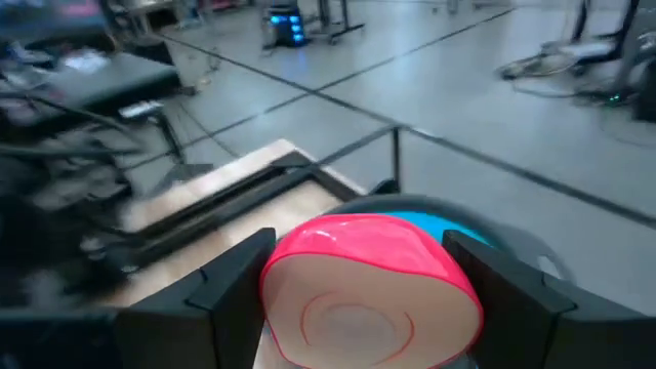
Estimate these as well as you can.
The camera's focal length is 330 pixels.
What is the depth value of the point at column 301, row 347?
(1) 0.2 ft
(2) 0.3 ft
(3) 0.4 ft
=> 2
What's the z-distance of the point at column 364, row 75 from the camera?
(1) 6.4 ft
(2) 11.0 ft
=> 2
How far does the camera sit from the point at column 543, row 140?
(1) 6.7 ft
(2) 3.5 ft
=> 1
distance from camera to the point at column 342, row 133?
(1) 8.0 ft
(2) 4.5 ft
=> 1
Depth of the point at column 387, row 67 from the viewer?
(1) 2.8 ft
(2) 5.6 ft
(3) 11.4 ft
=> 3
